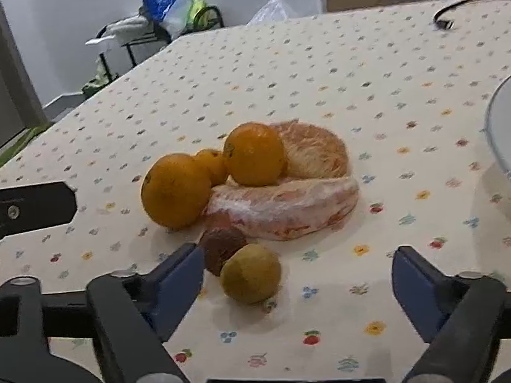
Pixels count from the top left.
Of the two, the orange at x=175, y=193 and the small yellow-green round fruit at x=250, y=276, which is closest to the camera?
the small yellow-green round fruit
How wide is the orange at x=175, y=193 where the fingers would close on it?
42 mm
